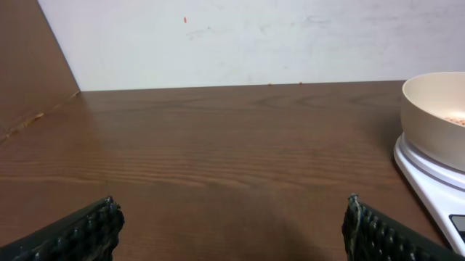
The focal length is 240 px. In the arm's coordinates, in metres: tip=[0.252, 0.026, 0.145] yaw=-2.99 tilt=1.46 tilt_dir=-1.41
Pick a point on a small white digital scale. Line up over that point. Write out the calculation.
Small white digital scale: pixel (437, 180)
Where the gripper would land: below the image
Gap right in the image ≈ 0.218 m
Gap up in the image ≈ 0.131 m
Image right, in the arm's axes = (cos(yaw), sin(yaw)) = (cos(-2.99), sin(-2.99)) = (-0.989, -0.151)
Image up, in the arm's axes = (-sin(yaw), cos(yaw)) = (0.151, -0.989)
Move = gap right × image right + gap up × image up = 0.218 × (-0.989, -0.151) + 0.131 × (0.151, -0.989) = (-0.196, -0.162) m
New position = tip + move = (0.252, 0.026) + (-0.196, -0.162) = (0.056, -0.136) m
Distance to move = √((-0.196)² + (-0.162)²) = 0.254 m
Lined up already (within 0.02 m)? 0.254 ≥ 0.02, so no
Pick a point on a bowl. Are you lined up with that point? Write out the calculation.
Bowl: pixel (433, 90)
Where the gripper would land: below the image
Gap right in the image ≈ 0.274 m
Gap up in the image ≈ 0.246 m
Image right, in the arm's axes = (cos(yaw), sin(yaw)) = (cos(-2.99), sin(-2.99)) = (-0.989, -0.151)
Image up, in the arm's axes = (-sin(yaw), cos(yaw)) = (0.151, -0.989)
Move = gap right × image right + gap up × image up = 0.274 × (-0.989, -0.151) + 0.246 × (0.151, -0.989) = (-0.234, -0.285) m
New position = tip + move = (0.252, 0.026) + (-0.234, -0.285) = (0.018, -0.259) m
Distance to move = √((-0.234)² + (-0.285)²) = 0.369 m
Lined up (within 0.02 m)? 0.369 ≥ 0.02, so no
